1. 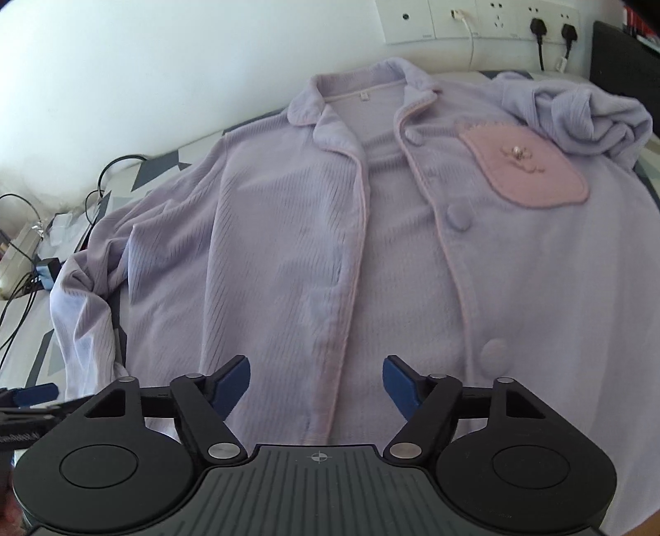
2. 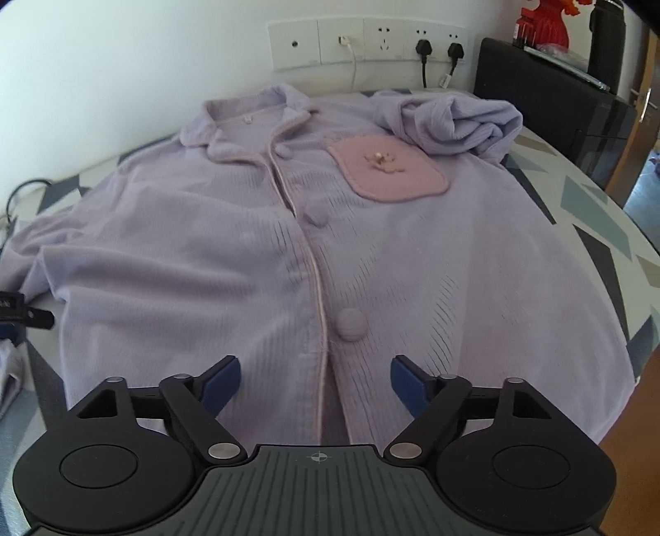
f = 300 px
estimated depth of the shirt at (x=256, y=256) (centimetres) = 23.1
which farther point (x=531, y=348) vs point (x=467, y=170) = point (x=467, y=170)
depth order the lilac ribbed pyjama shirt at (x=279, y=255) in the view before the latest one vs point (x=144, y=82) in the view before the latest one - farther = point (x=144, y=82) in the view before the latest one
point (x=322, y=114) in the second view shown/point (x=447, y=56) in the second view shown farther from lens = point (x=447, y=56) in the second view shown
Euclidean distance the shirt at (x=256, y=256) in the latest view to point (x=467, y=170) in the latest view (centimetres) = 25.0
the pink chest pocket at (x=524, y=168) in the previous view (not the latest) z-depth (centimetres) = 22.2
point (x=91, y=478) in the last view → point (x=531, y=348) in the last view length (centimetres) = 24.4
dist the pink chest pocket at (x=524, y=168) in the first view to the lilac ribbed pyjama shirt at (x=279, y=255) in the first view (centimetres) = 23.3
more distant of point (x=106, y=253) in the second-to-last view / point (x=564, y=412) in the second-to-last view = point (x=106, y=253) in the second-to-last view
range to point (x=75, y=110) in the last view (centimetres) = 34.1
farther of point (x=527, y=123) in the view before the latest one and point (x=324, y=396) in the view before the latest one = point (x=527, y=123) in the view before the latest one
